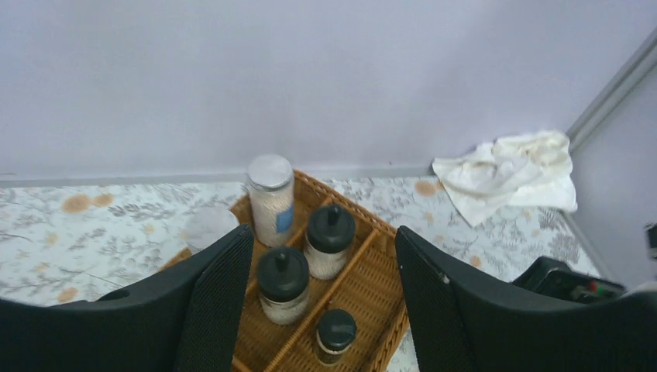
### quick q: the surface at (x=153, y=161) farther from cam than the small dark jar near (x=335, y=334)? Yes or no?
Yes

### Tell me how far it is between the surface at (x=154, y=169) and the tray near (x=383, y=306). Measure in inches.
18.2 inches

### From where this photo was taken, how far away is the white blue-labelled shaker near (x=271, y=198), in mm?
422 millimetres

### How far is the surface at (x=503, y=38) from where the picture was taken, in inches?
19.1 inches

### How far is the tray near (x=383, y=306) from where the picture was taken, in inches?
18.9 inches

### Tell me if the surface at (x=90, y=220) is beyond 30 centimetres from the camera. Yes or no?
Yes

